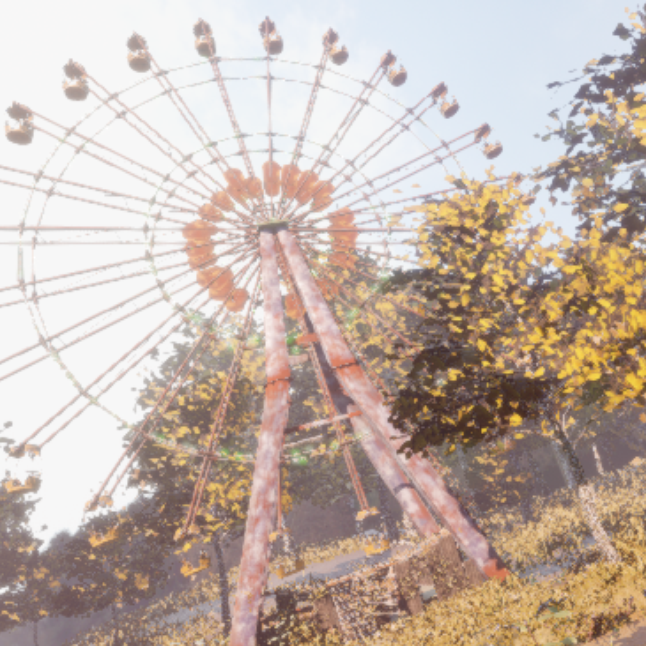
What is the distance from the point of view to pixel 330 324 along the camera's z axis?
37638 mm

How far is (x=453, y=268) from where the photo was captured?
27195 mm

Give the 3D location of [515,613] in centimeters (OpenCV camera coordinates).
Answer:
(823, 1225, 2297)

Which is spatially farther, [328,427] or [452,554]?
[328,427]

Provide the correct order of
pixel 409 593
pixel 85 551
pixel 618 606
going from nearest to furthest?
pixel 618 606 → pixel 409 593 → pixel 85 551

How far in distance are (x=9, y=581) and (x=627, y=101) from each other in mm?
64472

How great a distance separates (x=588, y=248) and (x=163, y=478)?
1514 inches

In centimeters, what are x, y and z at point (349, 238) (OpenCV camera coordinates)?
(226, -644, 4291)

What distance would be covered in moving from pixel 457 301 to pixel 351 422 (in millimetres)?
16346

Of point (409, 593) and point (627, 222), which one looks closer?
point (627, 222)

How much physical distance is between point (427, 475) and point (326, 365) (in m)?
12.3

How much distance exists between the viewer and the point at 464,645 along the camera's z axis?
2260cm

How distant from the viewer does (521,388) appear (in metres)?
20.7

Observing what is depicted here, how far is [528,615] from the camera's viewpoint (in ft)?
72.6

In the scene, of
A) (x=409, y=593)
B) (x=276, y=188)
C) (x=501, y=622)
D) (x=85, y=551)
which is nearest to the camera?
(x=501, y=622)

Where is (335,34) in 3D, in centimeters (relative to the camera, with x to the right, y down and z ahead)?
(145, -2610, 5159)

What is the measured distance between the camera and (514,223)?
24870mm

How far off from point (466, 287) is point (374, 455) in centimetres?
1823

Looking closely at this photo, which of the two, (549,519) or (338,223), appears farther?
(549,519)

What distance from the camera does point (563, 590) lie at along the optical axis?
23.4m

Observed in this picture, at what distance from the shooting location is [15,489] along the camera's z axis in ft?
116

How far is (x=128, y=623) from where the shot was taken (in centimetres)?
6334

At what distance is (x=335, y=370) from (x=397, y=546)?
40123 mm
